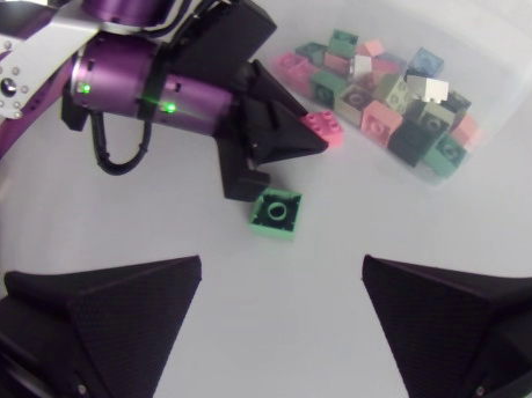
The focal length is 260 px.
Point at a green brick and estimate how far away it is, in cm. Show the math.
Pixel: (274, 219)
Endpoints: (270, 237), (280, 190)
Size in the image = √((280 − 270)² + (237 − 190)²) = 48 px
Real size ≈ 3.6 cm
Depth = focal length × real size ÷ size in the image = 260 × 3.6 ÷ 48 = 19.5 cm
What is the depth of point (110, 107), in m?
0.13
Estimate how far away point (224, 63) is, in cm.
14.0
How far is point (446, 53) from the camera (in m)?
0.23
